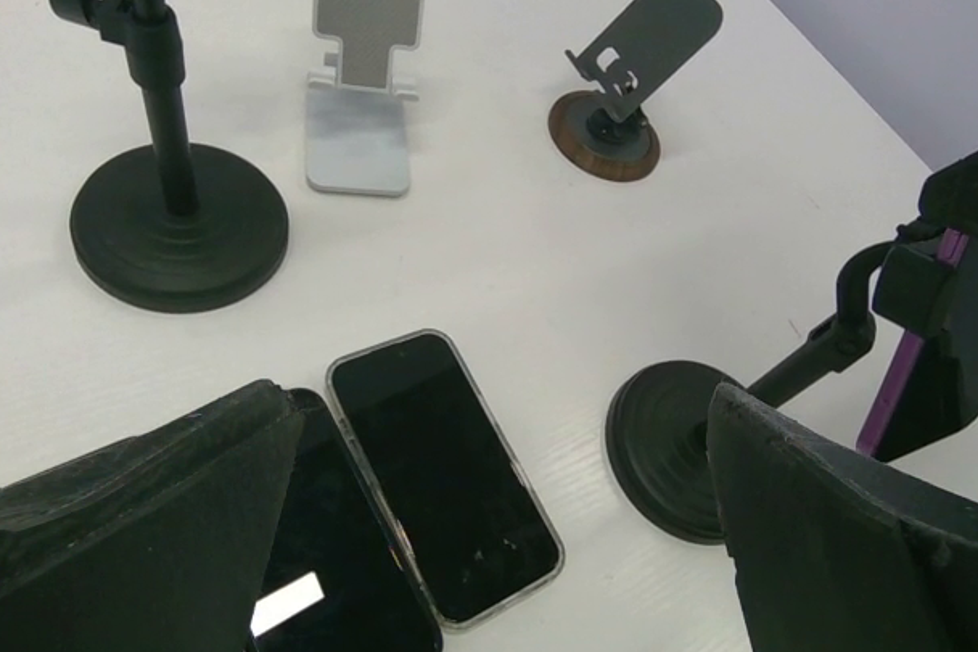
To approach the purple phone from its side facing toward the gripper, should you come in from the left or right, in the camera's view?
left

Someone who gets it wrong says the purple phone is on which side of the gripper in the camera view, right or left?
left

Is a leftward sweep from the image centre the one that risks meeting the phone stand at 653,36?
no

